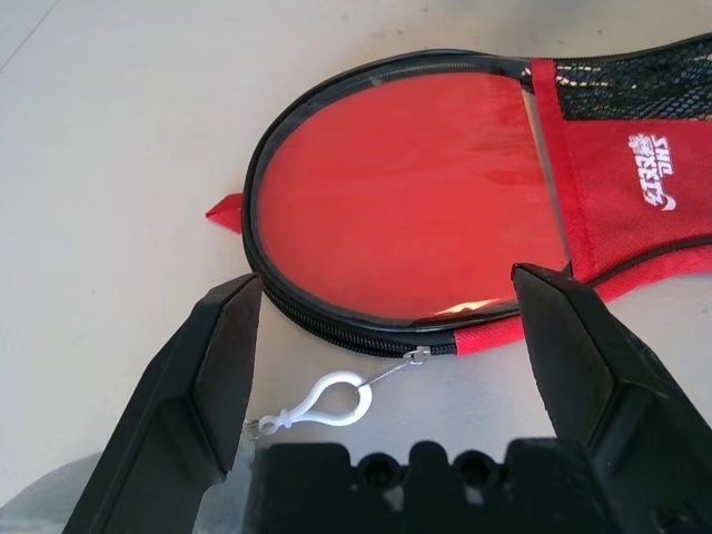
(1) How much is the distance from the spot at (9, 166) to the spot at (362, 37)? (Unit: centimeters)
Solution: 24.9 centimetres
(2) Along the viewing direction, how far away is the spot at (362, 37)? (Unit: centimeters)
Solution: 29.3 centimetres
(3) Looking at this photo, is the spot at (9, 166) farther from the camera than the spot at (290, 265)?
Solution: Yes
